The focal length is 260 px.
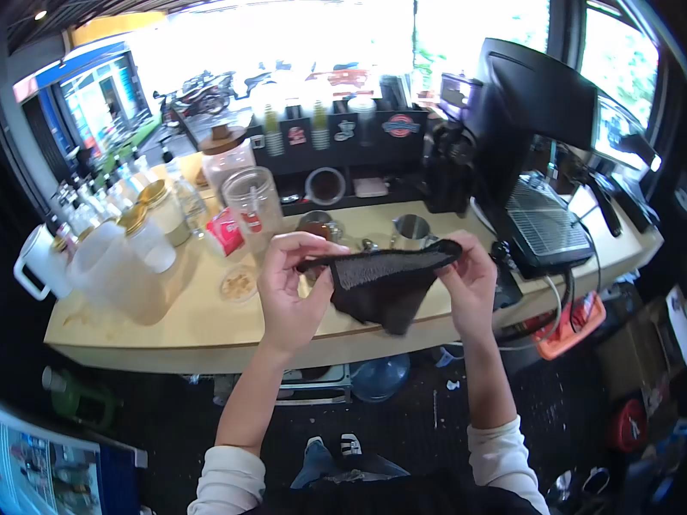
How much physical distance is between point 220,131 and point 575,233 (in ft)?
3.063

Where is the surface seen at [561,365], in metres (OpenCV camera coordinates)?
(1.423, 0.670, 1.149)

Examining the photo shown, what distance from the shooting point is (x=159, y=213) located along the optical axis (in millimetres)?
519

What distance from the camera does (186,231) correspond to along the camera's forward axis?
605mm

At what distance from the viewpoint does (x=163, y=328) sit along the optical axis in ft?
1.489

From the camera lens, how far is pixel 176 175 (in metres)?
0.488

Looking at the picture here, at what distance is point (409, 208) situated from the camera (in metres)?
0.677

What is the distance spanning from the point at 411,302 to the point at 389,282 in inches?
1.80

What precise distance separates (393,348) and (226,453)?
44.5 centimetres

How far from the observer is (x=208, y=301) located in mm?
503

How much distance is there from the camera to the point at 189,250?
1.948 feet

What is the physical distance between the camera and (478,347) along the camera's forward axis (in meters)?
0.256

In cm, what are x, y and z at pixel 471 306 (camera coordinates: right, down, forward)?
(12.7, 4.8, 23.7)

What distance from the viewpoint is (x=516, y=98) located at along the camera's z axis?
354 mm

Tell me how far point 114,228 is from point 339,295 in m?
0.427

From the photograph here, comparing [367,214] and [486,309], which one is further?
[367,214]

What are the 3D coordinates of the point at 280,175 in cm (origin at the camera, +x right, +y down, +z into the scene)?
(-15.5, -20.5, 62.4)

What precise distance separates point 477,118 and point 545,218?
0.293m

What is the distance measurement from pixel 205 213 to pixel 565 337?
5.047 ft
